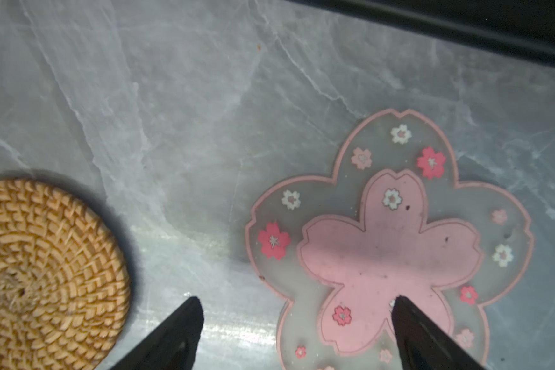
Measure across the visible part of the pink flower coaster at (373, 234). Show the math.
True size ~ 14.6 cm
Edge pixels: (268, 285), (524, 209)
Apparent size = sqrt((524 - 268)**2 + (285 - 209)**2) = 267 px
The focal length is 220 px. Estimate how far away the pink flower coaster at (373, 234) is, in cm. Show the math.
Depth = focal length * true size / apparent size = 220 * 14.6 / 267 = 12.0 cm
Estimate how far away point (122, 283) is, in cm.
11.1
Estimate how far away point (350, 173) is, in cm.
11.5
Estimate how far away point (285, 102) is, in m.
0.112
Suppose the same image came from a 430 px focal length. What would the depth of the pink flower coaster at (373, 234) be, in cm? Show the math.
Depth = focal length * true size / apparent size = 430 * 14.6 / 267 = 23.5 cm
